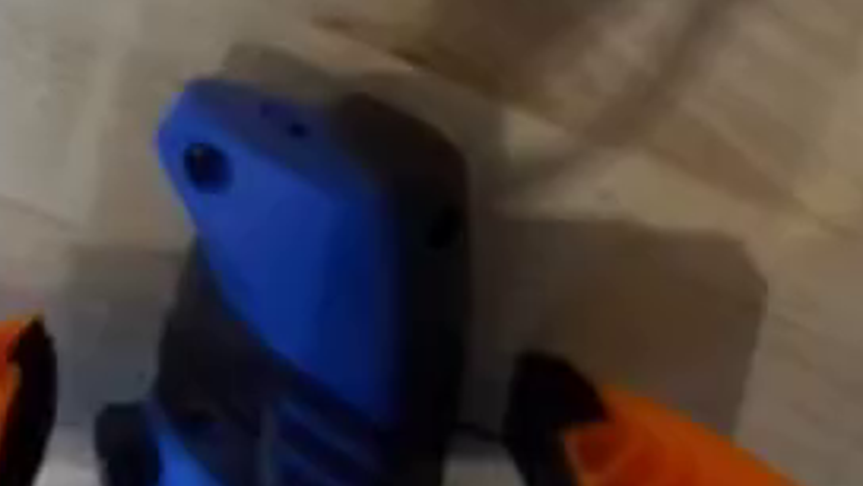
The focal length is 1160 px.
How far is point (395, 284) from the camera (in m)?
0.157
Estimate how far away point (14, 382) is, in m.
0.185
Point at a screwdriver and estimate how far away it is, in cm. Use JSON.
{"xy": [277, 478], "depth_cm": 17.0}
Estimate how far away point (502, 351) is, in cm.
19.8
